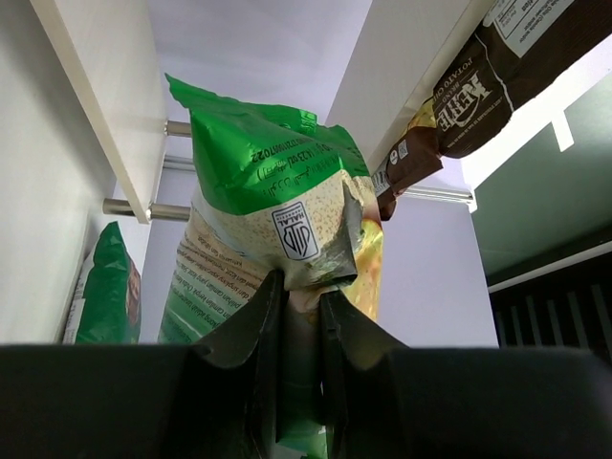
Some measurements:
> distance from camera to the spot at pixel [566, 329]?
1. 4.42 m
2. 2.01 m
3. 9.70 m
2.
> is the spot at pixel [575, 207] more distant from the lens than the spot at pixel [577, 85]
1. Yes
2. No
1.
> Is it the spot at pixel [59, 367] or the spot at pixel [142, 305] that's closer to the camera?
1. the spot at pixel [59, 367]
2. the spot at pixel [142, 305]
1.
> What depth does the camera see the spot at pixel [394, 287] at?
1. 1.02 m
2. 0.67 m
1.
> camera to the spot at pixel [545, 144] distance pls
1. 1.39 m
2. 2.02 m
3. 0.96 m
1.
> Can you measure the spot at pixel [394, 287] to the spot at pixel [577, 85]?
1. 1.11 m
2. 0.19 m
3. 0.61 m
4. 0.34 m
3.
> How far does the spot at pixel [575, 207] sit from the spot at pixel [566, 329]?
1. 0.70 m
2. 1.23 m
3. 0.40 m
1.
